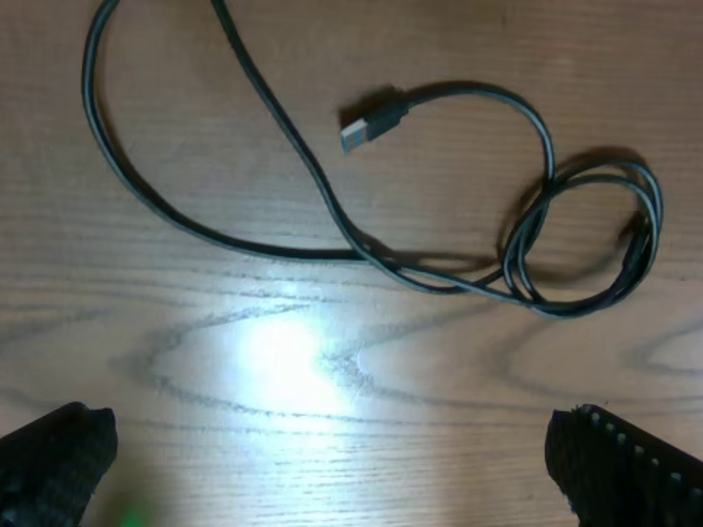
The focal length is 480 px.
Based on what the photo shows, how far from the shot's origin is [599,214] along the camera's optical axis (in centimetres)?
26.7

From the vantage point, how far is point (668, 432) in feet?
1.121

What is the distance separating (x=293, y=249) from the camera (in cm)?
24.4

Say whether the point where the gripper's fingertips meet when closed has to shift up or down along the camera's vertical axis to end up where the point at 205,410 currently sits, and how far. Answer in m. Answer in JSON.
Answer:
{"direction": "down", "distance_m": 0.051}

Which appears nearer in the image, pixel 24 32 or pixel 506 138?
pixel 24 32

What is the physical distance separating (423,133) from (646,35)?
0.390 feet

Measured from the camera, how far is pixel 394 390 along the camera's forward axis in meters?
0.287

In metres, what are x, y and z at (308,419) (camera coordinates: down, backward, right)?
(0.094, -0.284, -0.026)

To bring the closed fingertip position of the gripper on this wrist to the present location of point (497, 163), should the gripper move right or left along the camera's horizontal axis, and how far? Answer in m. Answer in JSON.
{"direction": "right", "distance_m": 0.079}

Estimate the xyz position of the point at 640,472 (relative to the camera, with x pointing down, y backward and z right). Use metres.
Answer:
(0.033, -0.075, 0.045)

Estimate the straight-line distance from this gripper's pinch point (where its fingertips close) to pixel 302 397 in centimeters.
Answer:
19.0

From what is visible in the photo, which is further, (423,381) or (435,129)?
(423,381)

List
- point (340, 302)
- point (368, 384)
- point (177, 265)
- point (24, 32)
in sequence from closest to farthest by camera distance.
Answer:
point (24, 32)
point (177, 265)
point (340, 302)
point (368, 384)

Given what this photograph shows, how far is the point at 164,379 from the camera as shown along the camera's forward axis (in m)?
0.258

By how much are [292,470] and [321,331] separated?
3.94 inches

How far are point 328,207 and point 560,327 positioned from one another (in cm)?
16.2

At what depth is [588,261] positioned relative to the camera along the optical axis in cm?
27.7

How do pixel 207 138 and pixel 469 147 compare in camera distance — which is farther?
pixel 469 147

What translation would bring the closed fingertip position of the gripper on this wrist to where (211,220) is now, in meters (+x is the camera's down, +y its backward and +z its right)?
(-0.055, -0.136, -0.064)

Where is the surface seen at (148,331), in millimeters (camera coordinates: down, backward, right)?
(36, -246, -107)

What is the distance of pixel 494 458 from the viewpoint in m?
0.322

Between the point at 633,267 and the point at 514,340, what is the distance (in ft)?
0.249

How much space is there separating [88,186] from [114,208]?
1.5 centimetres

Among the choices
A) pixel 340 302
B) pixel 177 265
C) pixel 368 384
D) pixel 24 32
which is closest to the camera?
pixel 24 32

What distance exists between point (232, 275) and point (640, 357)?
10.34 inches

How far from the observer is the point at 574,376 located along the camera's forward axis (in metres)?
0.307

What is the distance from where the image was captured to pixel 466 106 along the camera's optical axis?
0.233 metres
